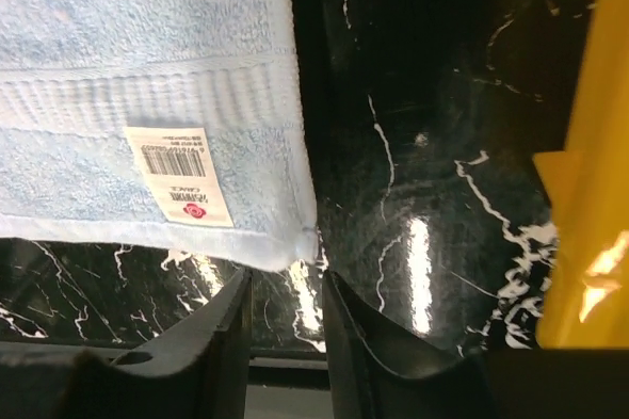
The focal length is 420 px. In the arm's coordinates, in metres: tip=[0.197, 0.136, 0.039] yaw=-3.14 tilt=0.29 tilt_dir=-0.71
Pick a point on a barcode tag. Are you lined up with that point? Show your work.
Barcode tag: pixel (173, 157)
Where the gripper would land: (299, 241)
Offset right in the picture: about -0.047 m
Offset up in the picture: about 0.033 m
Picture right, in the arm's axes = (cos(yaw), sin(yaw)) = (cos(-3.14), sin(-3.14)) = (-1.000, -0.002)
Picture up, in the arm's axes = (-sin(yaw), cos(yaw)) = (0.002, -1.000)
Move = offset right * picture right + offset up * picture up = -0.047 * (-1.000, -0.002) + 0.033 * (0.002, -1.000) = (0.047, -0.033) m
New position = tip + move = (0.197, 0.136) + (0.047, -0.033) = (0.244, 0.103) m
Distance to move = sqrt(0.047^2 + (-0.033)^2) = 0.057 m
Lined up (within 0.02 m)? 0.057 >= 0.02, so no
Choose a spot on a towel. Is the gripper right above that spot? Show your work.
Towel: pixel (68, 54)
Where the gripper would land: (299, 241)
Offset right in the picture: about -0.079 m
Offset up in the picture: about 0.067 m
Picture right, in the arm's axes = (cos(yaw), sin(yaw)) = (cos(-3.14), sin(-3.14)) = (-1.000, -0.002)
Picture up, in the arm's axes = (-sin(yaw), cos(yaw)) = (0.002, -1.000)
Move = offset right * picture right + offset up * picture up = -0.079 * (-1.000, -0.002) + 0.067 * (0.002, -1.000) = (0.079, -0.067) m
New position = tip + move = (0.197, 0.136) + (0.079, -0.067) = (0.276, 0.069) m
Distance to move = sqrt(0.079^2 + (-0.067)^2) = 0.104 m
Lined up (within 0.02 m)? 0.104 >= 0.02, so no
